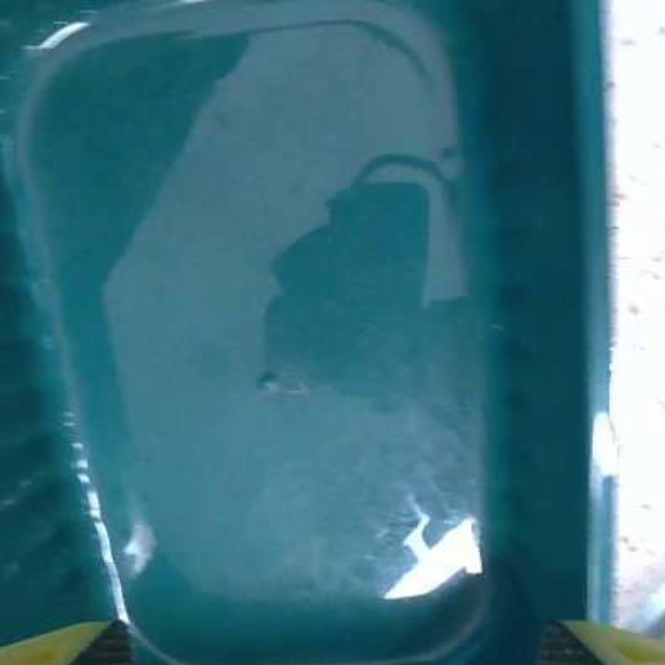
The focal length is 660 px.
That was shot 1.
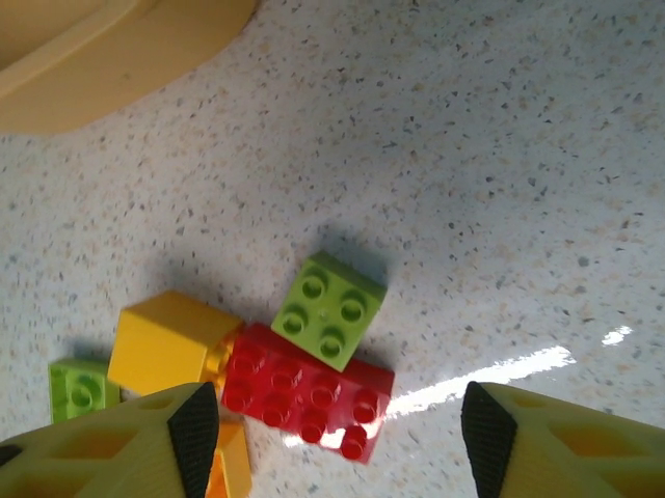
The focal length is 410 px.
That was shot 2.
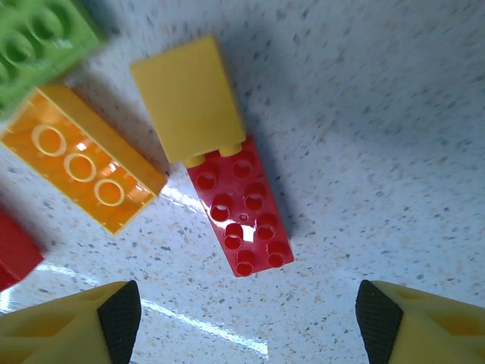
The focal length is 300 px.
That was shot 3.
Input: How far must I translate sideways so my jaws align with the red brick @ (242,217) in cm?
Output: Left: 0.2 cm
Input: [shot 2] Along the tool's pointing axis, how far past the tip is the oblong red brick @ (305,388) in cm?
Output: Approximately 4.7 cm
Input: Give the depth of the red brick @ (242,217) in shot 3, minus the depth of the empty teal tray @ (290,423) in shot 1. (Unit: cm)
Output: -7.3 cm
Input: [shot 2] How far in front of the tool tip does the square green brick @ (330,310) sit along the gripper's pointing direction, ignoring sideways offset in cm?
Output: Approximately 5.5 cm
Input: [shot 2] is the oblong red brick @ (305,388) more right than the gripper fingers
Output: No
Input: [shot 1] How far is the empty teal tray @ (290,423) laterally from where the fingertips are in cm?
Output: Left: 1.3 cm
